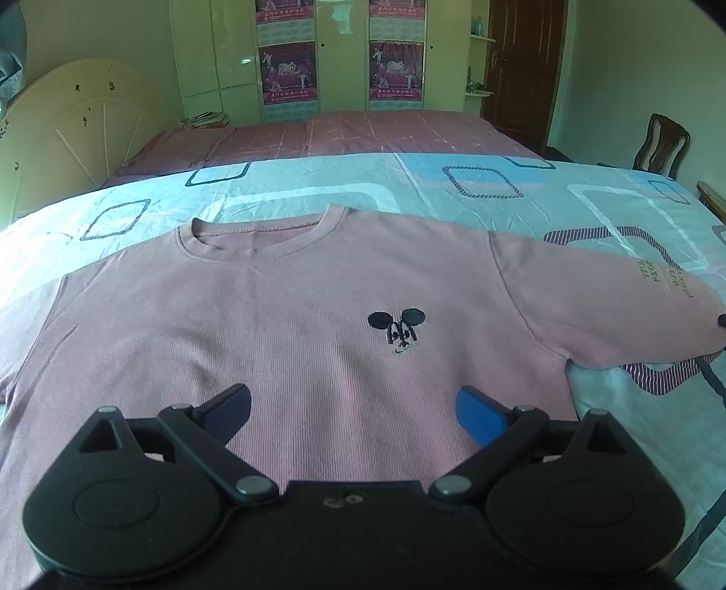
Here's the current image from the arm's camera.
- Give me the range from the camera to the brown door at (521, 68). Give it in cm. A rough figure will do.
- 225 cm
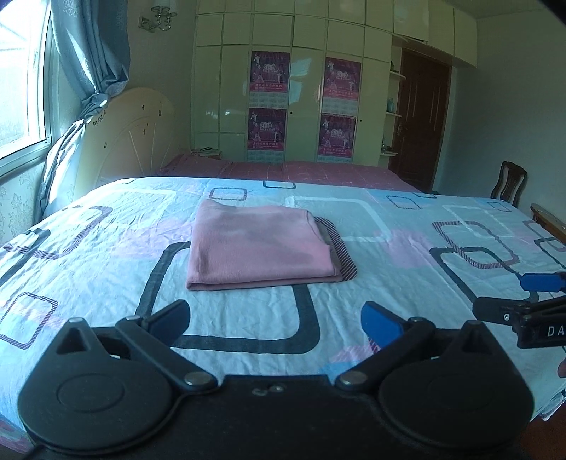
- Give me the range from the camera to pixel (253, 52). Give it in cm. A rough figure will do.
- 216 cm
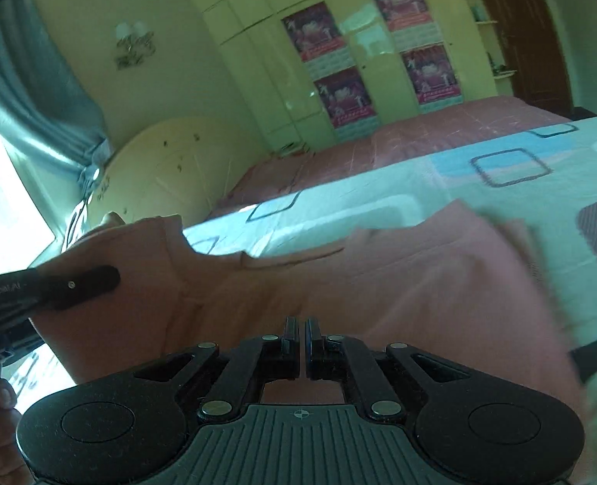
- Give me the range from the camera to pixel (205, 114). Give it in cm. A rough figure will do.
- 181 cm
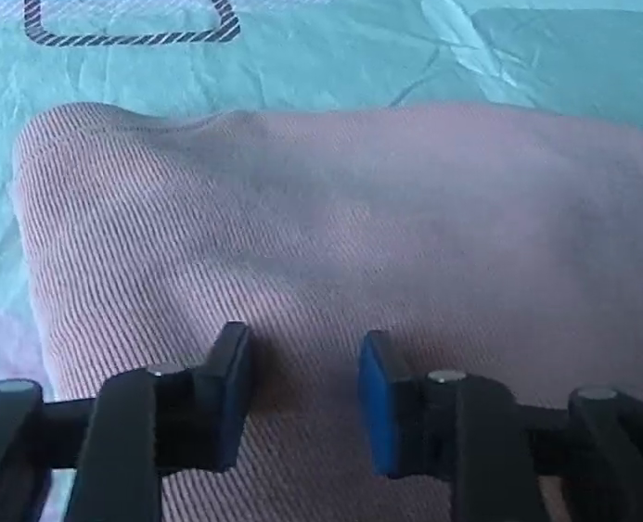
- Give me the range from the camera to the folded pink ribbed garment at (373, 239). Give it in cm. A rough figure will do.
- 20 cm
